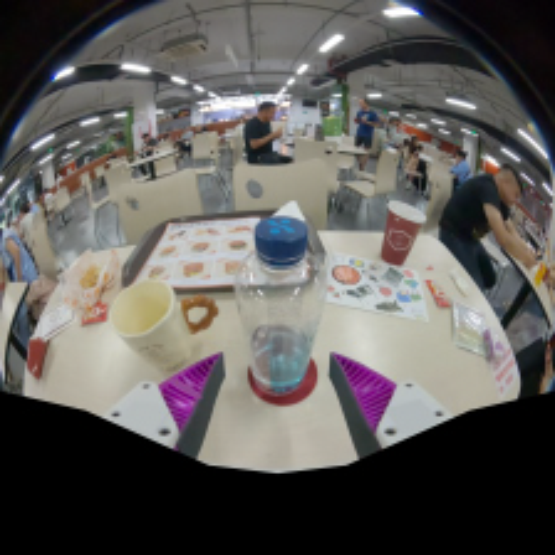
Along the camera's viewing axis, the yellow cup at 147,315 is 25 centimeters out.
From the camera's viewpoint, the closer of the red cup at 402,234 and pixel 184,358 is pixel 184,358.
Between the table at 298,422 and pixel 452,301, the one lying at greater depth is pixel 452,301.
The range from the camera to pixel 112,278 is 36 centimeters.
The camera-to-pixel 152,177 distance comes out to 220 centimeters.
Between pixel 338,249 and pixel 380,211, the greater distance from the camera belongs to pixel 380,211.
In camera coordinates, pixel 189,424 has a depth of 7 centimeters.
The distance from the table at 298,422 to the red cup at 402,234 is 37 centimeters.
